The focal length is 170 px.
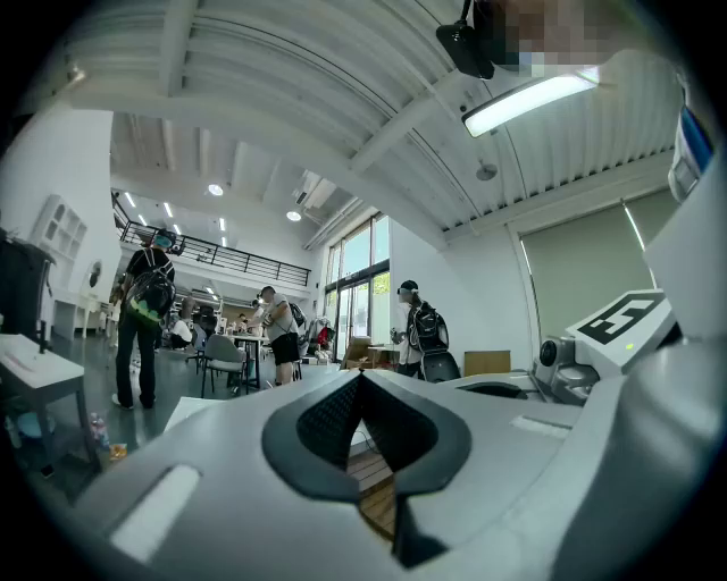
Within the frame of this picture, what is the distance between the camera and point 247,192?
202.60 inches

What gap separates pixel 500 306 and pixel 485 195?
151.7 centimetres

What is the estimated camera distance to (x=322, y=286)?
6.42 m

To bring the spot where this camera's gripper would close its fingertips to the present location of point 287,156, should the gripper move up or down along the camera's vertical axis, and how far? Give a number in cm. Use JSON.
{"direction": "up", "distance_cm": 121.7}

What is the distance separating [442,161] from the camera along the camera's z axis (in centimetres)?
147.5

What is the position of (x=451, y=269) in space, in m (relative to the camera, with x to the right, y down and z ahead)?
(1.468, -0.251, 2.631)

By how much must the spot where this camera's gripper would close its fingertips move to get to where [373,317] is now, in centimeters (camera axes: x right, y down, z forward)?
(25.9, 77.1, 414.9)

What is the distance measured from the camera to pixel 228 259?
207.24 inches

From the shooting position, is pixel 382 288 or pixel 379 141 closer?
pixel 379 141

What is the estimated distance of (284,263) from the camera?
6.81m

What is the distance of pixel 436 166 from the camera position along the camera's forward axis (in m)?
1.53

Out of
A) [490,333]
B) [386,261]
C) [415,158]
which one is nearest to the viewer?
[415,158]

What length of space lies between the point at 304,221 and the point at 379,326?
596.4 cm

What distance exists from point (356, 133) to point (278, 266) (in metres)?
6.41

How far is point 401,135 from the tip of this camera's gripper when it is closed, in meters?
1.68

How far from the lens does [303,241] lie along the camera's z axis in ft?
24.51

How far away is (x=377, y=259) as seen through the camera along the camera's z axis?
464.6cm

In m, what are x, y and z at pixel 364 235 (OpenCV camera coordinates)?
(0.048, -1.610, 5.448)

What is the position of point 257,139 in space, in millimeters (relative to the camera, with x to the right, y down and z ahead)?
(-886, -1231, 1036)

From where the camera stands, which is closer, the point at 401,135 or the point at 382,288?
the point at 401,135

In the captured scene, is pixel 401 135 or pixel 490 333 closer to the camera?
pixel 401 135

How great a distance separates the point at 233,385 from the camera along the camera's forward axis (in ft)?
6.42

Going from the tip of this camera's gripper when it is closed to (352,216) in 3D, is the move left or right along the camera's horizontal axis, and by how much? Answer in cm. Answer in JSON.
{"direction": "left", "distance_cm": 33.7}

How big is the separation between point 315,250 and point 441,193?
658.2 centimetres

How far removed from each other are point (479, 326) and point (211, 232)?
8260 mm

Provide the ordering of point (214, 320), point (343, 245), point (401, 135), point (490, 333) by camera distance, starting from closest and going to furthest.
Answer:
1. point (401, 135)
2. point (490, 333)
3. point (214, 320)
4. point (343, 245)

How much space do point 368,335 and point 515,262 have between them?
340.5 centimetres
